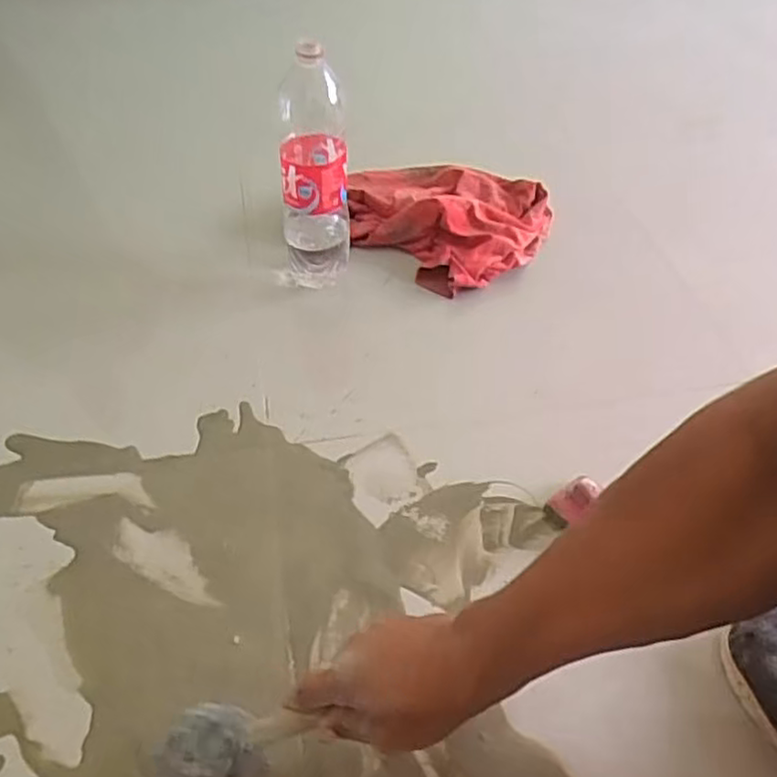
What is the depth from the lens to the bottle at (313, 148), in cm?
89.2
